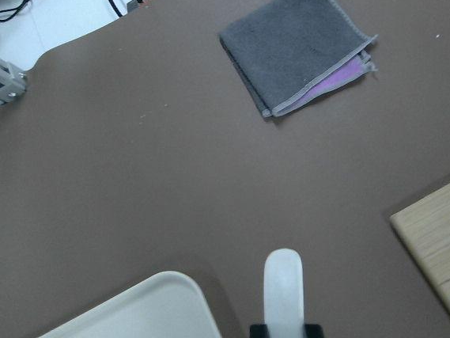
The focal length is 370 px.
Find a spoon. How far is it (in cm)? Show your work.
Location: (284, 282)
Opposite edges: (263, 294), (303, 292)
Apparent size = sqrt((303 - 263)^2 + (294 - 292)^2) = 40 px
Physical size: about 1.7 cm
Distance = focal length * physical size / apparent size = 370 * 1.7 / 40 = 15.7 cm
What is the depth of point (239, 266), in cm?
33.9
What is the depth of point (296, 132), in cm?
36.7
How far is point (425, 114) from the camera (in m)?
0.349
